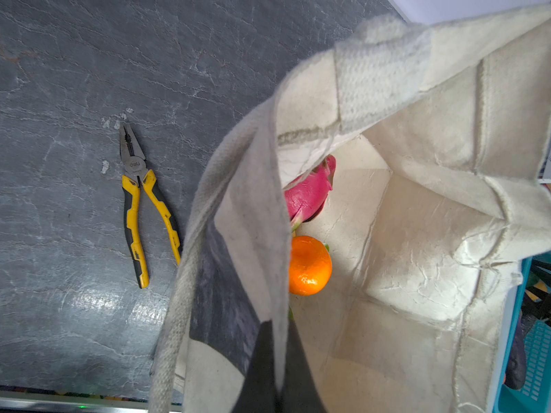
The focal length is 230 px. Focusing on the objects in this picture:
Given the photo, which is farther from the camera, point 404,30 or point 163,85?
point 163,85

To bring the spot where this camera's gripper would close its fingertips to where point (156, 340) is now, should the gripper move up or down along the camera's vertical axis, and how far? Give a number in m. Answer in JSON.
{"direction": "down", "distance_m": 0.107}

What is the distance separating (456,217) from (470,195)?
1.60 inches

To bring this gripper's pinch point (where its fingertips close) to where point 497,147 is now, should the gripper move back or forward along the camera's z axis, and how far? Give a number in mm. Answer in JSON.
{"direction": "forward", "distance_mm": 38}

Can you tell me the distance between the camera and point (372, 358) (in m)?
0.28

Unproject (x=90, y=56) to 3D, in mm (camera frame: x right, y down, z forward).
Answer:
(-207, -156, 252)

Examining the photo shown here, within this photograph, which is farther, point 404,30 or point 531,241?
point 531,241

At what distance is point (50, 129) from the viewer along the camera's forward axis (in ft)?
0.79

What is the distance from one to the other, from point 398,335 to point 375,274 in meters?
0.07

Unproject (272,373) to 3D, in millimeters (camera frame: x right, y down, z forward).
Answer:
(-1, 46, 68)

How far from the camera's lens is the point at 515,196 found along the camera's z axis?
149 mm

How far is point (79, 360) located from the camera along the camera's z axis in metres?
0.26

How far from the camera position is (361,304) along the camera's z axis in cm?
32.5

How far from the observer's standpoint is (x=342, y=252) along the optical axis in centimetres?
34.6

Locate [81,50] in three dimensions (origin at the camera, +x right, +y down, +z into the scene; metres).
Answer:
(-0.215, -0.161, 0.248)

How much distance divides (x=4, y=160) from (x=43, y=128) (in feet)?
0.15

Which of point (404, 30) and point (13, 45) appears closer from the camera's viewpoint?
point (404, 30)

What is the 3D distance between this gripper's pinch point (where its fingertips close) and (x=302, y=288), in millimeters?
157

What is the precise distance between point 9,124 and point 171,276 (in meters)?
0.22

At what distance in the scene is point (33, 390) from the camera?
0.817ft

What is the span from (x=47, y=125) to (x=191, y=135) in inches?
5.69

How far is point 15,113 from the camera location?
228 millimetres

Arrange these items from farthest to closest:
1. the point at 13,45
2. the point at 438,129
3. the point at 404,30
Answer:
the point at 13,45, the point at 438,129, the point at 404,30

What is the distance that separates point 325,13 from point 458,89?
0.35 m

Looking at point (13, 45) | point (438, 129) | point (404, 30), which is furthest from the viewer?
point (13, 45)

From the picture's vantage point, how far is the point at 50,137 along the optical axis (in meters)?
0.24

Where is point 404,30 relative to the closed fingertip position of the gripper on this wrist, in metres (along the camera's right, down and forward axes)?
(0.046, -0.106, -0.015)
